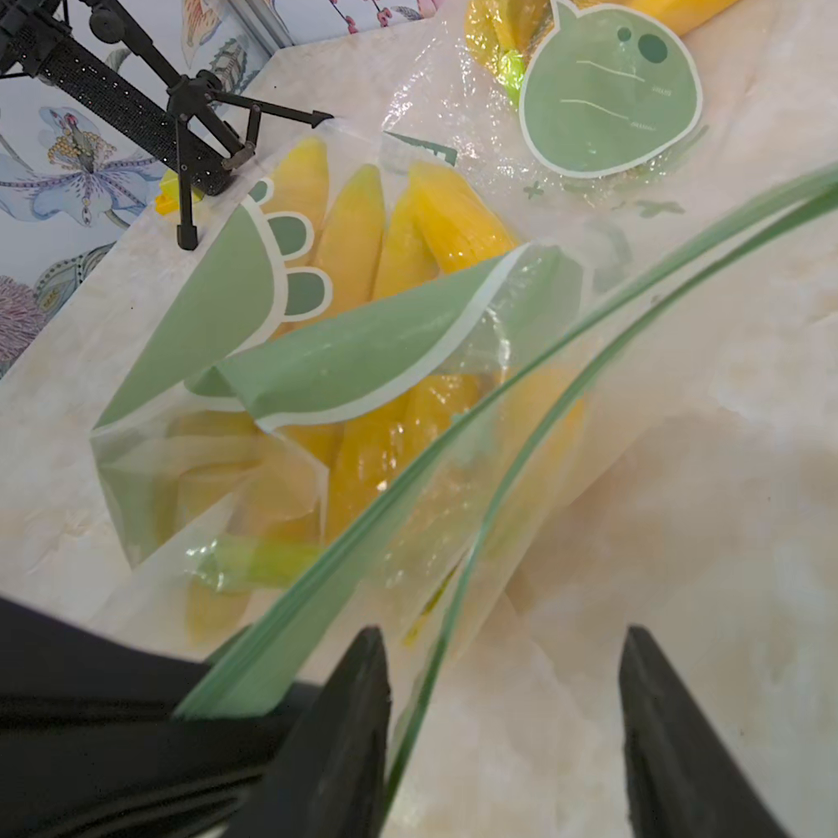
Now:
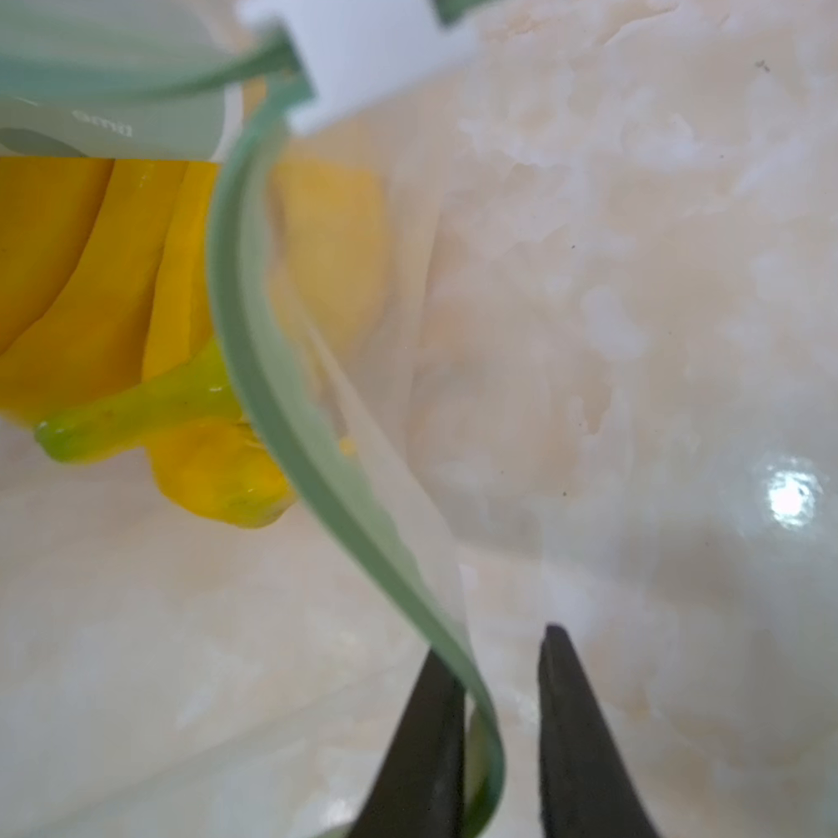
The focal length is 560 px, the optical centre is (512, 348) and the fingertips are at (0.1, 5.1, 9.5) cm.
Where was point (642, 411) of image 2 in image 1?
[826, 677]
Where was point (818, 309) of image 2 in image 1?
out of view
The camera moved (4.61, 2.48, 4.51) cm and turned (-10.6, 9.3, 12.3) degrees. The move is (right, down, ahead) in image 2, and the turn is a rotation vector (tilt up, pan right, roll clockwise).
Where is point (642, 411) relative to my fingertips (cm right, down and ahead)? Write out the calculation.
Same point in image 1: (826, 677)
Lens distortion: small
With the camera's turn undone = (826, 677) rotated by (10.6, -9.3, -12.3) degrees = (741, 479)
Parallax in x = 741 - 642 = 99 px
Pixels from centre = 741 - 512 = 229 px
Depth = (focal length * move right - pixels from centre * move ahead) / parallax = (560 * 4.61 - 229 * 4.51) / 99 = (2581.6 - 1032.79) / 99 = 1548.81 / 99 = 15.6 cm
Right of the camera: about 3.7 cm
Down from the camera: about 1.6 cm
Offset = (right, down, depth) - fingertips = (3.7, 1.6, 15.6) - (0.1, 5.1, 9.5) = (3.6, -3.5, 6.1) cm
Would closing now pinch that exact spot? no
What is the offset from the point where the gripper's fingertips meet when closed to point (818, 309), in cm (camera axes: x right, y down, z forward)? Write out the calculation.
Same point in image 1: out of view, so can't triangulate
Estimated depth: about 15.0 cm
Right of the camera = (x - centre x) * depth / focal length = (818 - 512) * 15.0 / 560 = 8.2 cm
Down from the camera = (y - centre y) * depth / focal length = (309 - 348) * 15.0 / 560 = -1.0 cm
Offset = (right, down, depth) - fingertips = (8.2, -1.0, 15.0) - (0.1, 5.1, 9.5) = (8.1, -6.1, 5.5) cm
Would closing now pinch that exact spot? no
